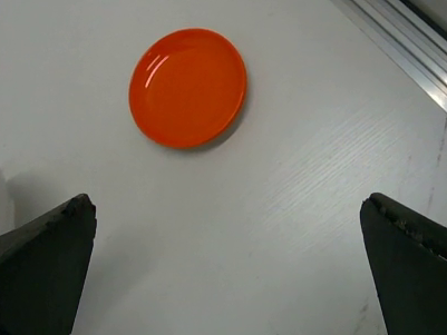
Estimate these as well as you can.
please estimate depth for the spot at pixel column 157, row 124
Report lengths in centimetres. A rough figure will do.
54

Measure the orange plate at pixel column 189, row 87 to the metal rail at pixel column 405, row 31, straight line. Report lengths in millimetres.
262

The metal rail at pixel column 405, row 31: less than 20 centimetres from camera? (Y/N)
N

